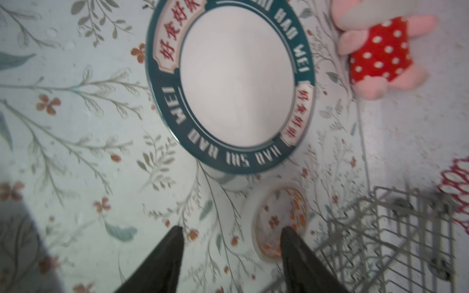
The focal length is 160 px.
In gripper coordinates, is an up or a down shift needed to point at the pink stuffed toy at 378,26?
up
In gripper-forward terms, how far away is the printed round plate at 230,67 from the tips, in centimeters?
about 14.1 centimeters
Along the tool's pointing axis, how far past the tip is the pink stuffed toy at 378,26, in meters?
about 0.209 meters
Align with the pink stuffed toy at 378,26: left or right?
right
